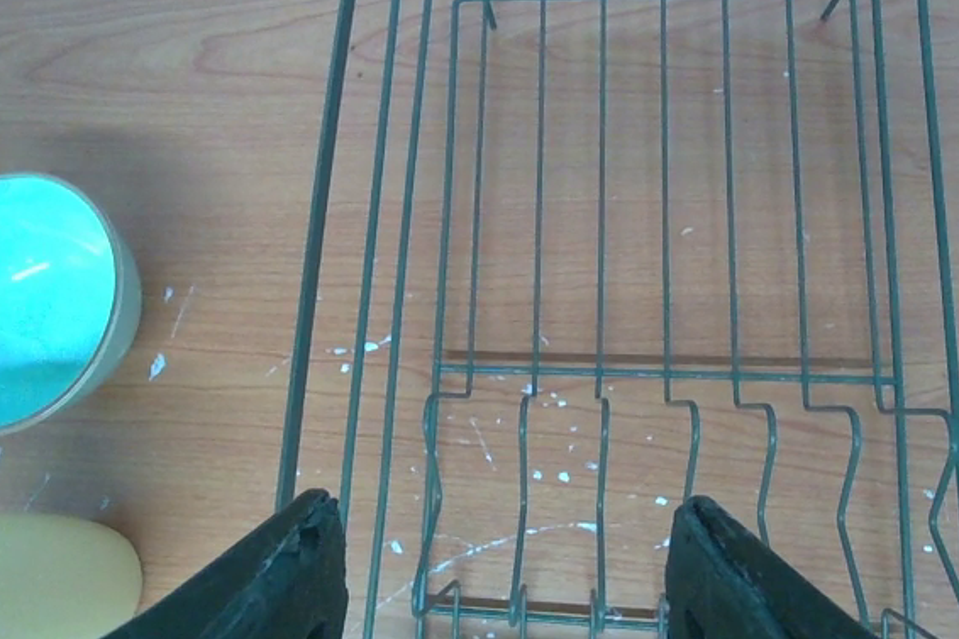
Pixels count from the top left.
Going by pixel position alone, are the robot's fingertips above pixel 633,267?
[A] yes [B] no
B
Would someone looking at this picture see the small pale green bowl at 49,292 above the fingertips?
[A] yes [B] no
A
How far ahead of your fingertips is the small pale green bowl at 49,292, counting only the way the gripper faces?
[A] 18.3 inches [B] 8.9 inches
B
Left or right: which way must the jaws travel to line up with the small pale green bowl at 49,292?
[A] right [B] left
B
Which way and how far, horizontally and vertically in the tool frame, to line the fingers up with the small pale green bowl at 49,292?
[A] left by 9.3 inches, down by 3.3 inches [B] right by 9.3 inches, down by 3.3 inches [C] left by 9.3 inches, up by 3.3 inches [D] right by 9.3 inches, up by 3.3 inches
A
